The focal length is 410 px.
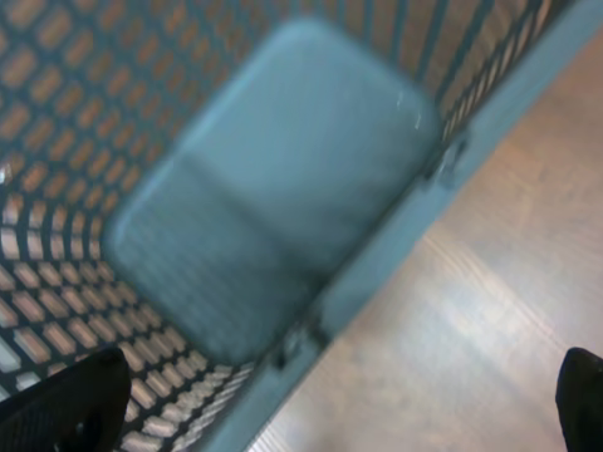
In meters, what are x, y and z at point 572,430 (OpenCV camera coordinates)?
(0.059, 0.044, 0.083)

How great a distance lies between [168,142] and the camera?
1.517ft

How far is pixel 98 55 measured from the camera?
1.095 feet

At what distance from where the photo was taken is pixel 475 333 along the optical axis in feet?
1.359

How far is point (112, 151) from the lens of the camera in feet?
1.354

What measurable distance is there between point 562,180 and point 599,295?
128 millimetres

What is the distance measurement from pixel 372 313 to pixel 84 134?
32.5cm

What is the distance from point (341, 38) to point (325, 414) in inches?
16.27

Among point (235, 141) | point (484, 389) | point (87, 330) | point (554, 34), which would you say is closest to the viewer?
point (554, 34)

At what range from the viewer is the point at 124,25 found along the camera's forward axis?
1.090 ft

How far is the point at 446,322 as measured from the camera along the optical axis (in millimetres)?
421

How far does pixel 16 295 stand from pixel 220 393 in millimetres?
172

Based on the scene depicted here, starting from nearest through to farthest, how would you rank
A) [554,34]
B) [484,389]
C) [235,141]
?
[554,34]
[484,389]
[235,141]

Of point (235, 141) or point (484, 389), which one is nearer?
point (484, 389)

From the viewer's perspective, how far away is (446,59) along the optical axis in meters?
0.355

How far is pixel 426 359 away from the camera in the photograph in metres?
0.420

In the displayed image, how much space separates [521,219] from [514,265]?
0.051 meters

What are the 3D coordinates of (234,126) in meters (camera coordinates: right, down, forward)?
(-0.074, -0.112, 0.467)

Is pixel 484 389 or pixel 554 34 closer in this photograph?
pixel 554 34

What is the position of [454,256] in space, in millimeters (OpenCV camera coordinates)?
(165, 33, 429)

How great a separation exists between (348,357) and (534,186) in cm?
27.5

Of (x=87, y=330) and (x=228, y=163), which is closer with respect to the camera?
(x=87, y=330)

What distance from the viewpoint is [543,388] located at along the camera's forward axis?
39.5cm
